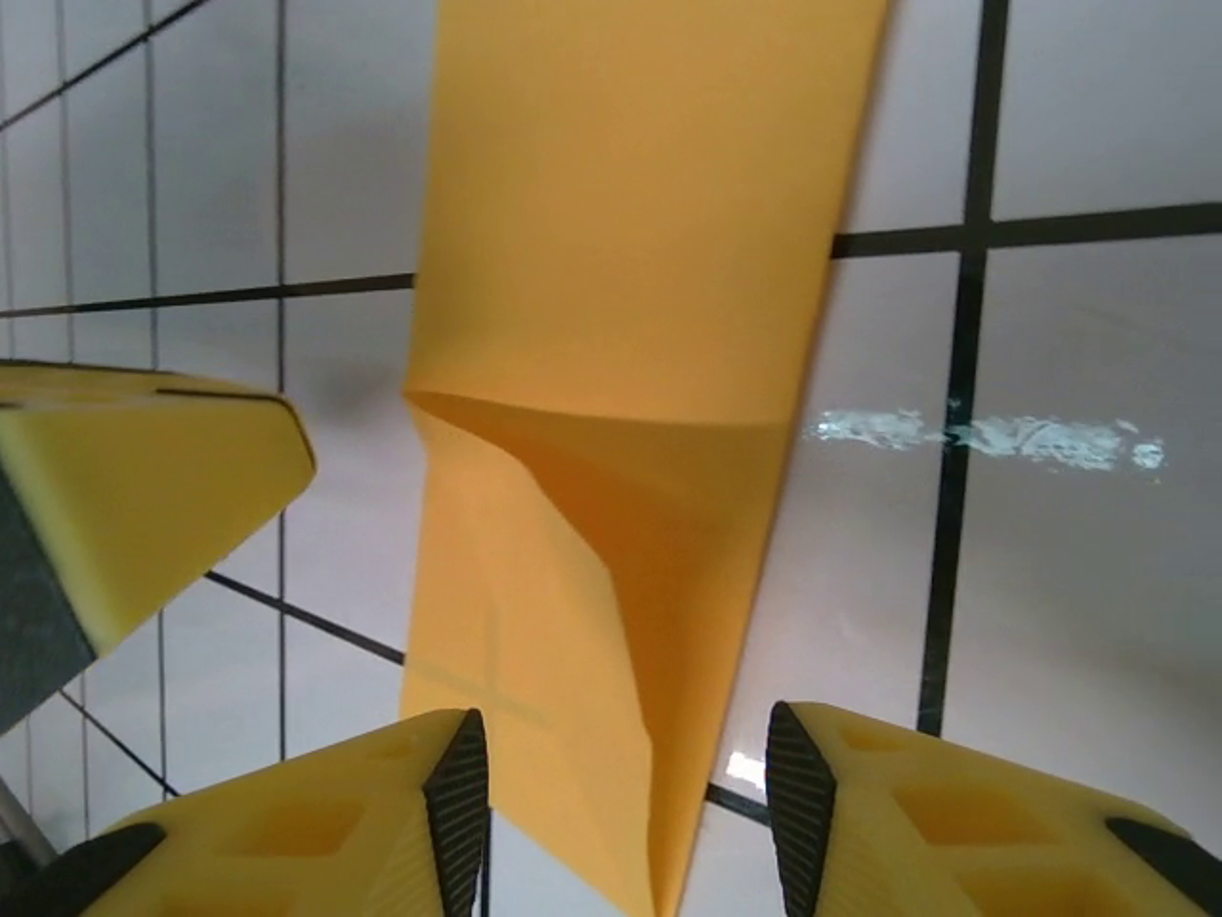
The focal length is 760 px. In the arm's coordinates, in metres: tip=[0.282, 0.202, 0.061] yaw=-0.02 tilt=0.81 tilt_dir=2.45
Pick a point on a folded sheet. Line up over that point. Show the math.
Folded sheet: at (631, 344)
Going straight down, the gripper lands at: (801, 663)
Gap right in the picture ≈ -0.033 m
Gap up in the picture ≈ 0.058 m
Picture right, in the arm's axes = (cos(yaw), sin(yaw)) = (cos(-0.02), sin(-0.02)) = (1.000, -0.020)
Picture up, in the arm's axes = (-sin(yaw), cos(yaw)) = (0.020, 1.000)
Move = gap right * picture right + gap up * picture up = -0.033 * (1.000, -0.020) + 0.058 * (0.020, 1.000) = (-0.032, 0.059) m
New position = tip + move = (0.282, 0.202) + (-0.032, 0.059) = (0.250, 0.261) m
Length of the move = sqrt((-0.032)^2 + 0.059^2) = 0.067 m
Already lined up (within 0.02 m)? 0.067 >= 0.02, so no
